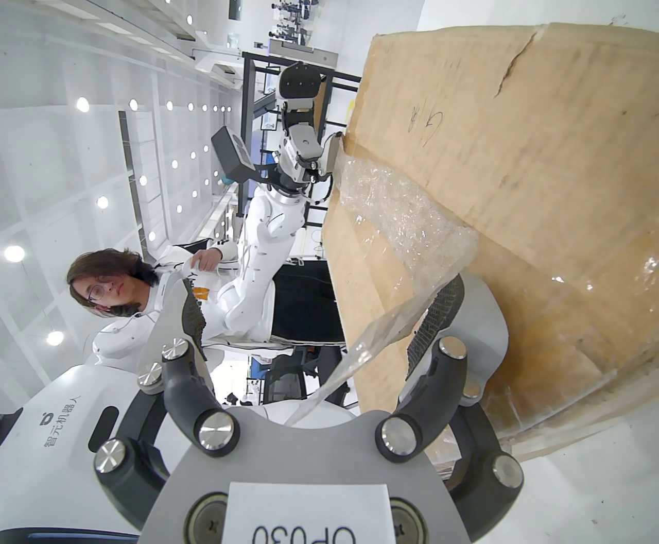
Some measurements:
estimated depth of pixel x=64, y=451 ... 29 cm
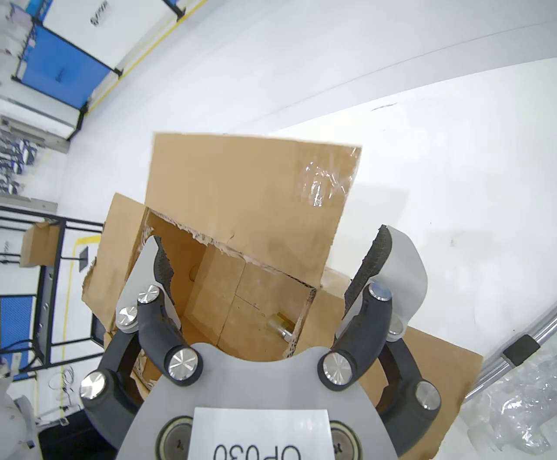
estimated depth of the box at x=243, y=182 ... 24 cm
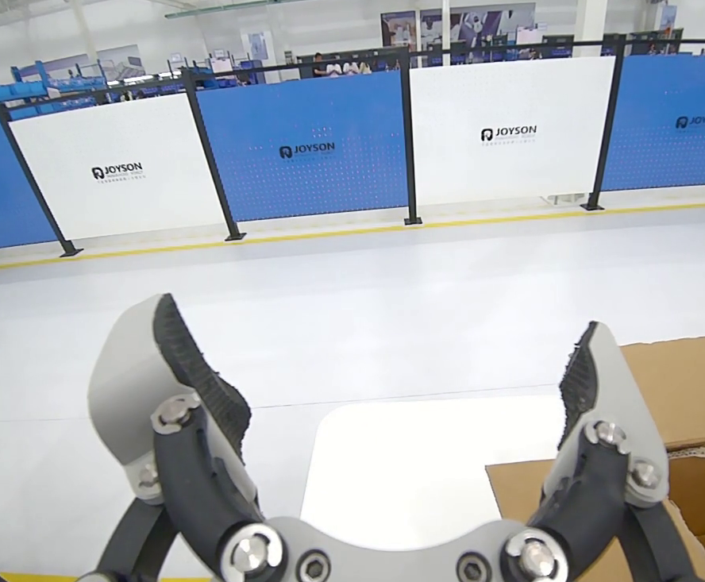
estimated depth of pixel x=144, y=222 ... 309 cm
